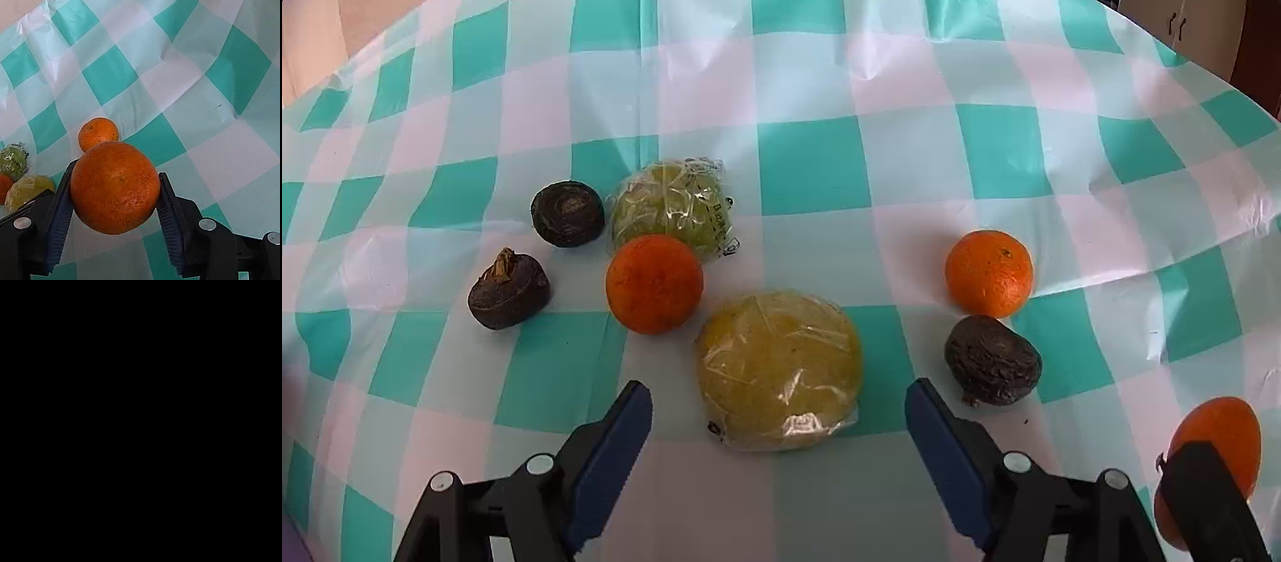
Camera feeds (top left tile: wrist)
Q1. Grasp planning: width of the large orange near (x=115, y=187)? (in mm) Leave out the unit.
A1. 43

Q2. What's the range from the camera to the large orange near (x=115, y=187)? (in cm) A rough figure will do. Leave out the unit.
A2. 10

